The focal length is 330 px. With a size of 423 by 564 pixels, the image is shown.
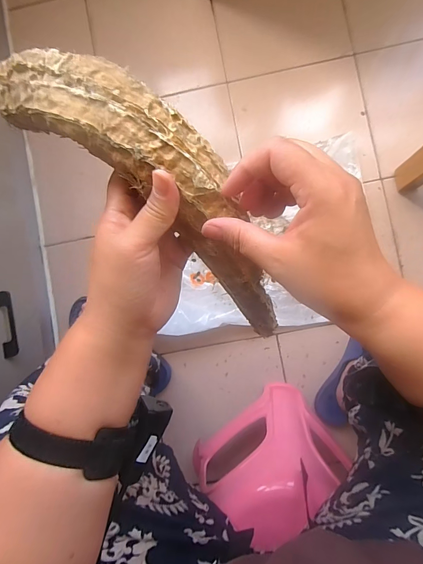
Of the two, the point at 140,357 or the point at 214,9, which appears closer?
the point at 140,357

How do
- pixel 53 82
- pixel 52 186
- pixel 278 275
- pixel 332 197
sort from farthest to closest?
pixel 52 186 → pixel 53 82 → pixel 278 275 → pixel 332 197

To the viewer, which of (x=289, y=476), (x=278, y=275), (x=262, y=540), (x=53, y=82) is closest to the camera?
(x=278, y=275)

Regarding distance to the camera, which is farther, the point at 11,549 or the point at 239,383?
the point at 239,383

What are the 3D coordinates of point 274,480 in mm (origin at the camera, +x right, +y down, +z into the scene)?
(102, 311, 521)

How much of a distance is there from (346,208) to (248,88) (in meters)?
0.771

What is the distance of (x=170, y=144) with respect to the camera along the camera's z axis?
0.215 metres

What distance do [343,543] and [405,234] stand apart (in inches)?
26.15

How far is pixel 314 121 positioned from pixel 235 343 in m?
0.576

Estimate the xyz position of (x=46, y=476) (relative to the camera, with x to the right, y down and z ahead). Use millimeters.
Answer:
(-108, 130, 232)

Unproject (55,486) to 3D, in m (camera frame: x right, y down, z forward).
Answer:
(-0.103, 0.137, 0.234)

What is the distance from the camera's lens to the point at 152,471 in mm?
397

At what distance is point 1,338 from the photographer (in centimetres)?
59.2

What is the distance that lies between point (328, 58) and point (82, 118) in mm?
816

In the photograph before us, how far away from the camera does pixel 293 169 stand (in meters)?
0.188

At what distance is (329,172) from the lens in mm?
187

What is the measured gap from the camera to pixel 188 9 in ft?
2.801

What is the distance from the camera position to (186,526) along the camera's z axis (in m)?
0.382

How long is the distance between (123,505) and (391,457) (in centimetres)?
27.2

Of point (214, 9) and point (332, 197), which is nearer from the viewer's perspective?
point (332, 197)

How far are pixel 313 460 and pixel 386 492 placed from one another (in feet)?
0.737

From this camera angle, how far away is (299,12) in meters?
0.794

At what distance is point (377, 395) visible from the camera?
25.2 centimetres
